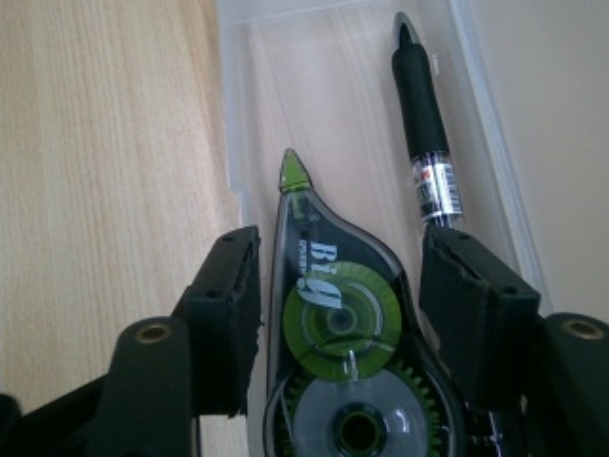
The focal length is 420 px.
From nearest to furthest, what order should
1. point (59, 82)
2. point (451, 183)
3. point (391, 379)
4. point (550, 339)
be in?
point (550, 339) < point (391, 379) < point (451, 183) < point (59, 82)

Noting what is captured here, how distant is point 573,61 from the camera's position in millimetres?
135

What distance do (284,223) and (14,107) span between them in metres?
0.129

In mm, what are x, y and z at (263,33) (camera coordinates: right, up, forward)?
(-15, 72, 152)

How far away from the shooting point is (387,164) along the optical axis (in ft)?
0.435

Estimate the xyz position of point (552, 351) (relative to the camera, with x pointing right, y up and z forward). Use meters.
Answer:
(0.038, -0.019, 0.062)

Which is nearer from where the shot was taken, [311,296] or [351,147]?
[311,296]

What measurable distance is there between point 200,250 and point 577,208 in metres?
0.116

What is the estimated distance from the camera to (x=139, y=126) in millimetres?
147

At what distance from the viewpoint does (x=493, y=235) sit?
12.3cm

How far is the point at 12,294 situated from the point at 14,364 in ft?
0.074

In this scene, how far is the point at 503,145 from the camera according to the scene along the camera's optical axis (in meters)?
0.130

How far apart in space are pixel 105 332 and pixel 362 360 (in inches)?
3.38

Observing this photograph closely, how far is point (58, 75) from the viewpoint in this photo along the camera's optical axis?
0.517ft

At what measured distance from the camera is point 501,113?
0.133 metres

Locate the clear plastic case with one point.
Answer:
(474, 115)

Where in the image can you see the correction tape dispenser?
[335, 362]

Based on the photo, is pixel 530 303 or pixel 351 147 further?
pixel 351 147

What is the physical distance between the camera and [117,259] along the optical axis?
0.135 metres
